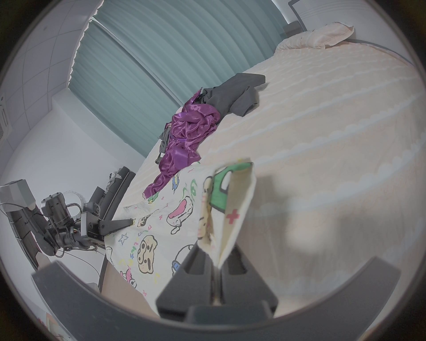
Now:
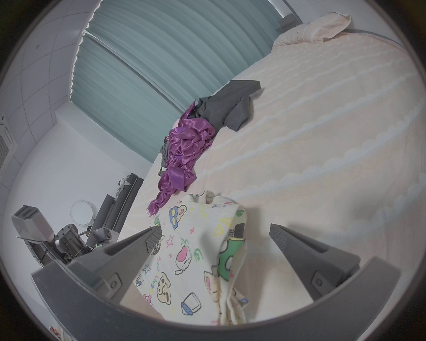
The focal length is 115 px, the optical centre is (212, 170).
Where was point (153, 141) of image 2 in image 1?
[148, 135]
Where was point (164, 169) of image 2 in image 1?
[162, 155]
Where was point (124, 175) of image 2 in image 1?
[116, 168]
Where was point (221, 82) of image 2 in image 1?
[221, 79]
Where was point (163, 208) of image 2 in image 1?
[162, 192]
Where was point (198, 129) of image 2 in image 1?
[204, 114]
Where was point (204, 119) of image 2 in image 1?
[210, 105]
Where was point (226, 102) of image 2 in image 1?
[233, 90]
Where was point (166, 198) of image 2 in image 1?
[166, 181]
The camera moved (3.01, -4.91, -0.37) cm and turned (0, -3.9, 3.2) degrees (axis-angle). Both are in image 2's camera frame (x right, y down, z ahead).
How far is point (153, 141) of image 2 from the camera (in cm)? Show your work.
Same point in image 1: (148, 135)
Lens distortion: too large to triangulate
Depth by eye ≈ 208.0 cm
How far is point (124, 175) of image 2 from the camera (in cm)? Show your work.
Same point in image 1: (116, 168)
Lens distortion: too large to triangulate
Depth by eye ≈ 208.1 cm
